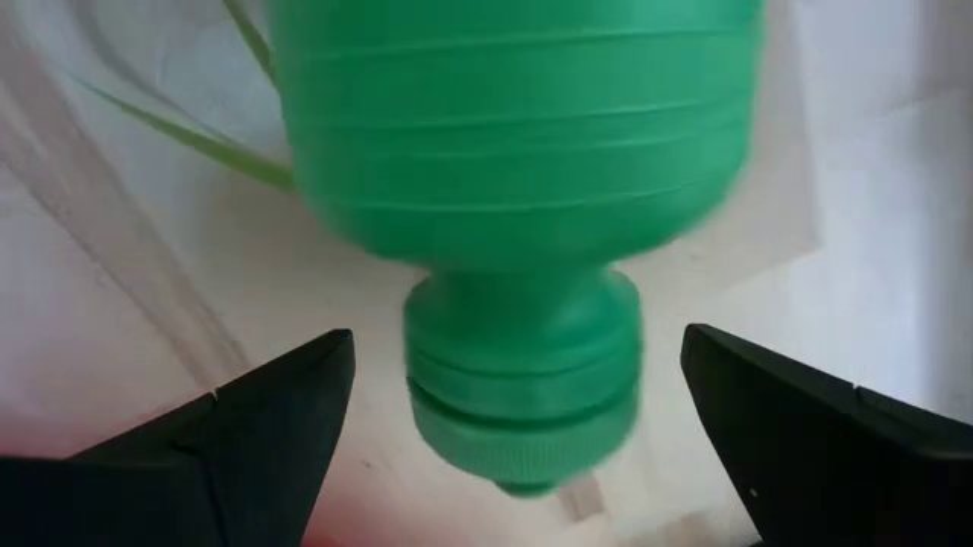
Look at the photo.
[request] How far must the fingertips go to be at the green cap at 525,401?
[reply] 2.8 cm
